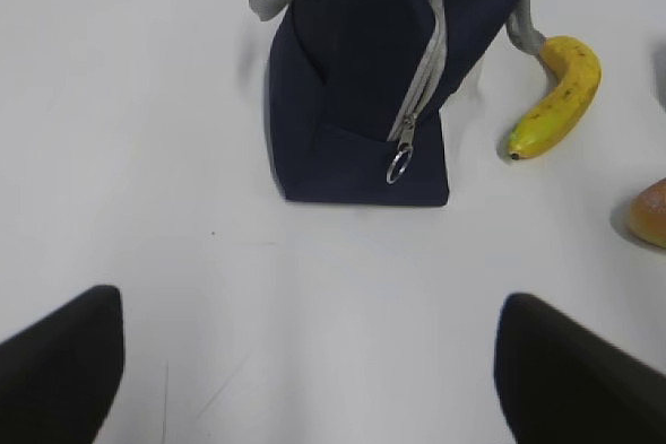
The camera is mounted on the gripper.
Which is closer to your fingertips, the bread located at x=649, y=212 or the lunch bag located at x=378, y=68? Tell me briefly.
The lunch bag — that one's closer.

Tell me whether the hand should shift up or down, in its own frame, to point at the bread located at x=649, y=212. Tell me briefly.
It's down.

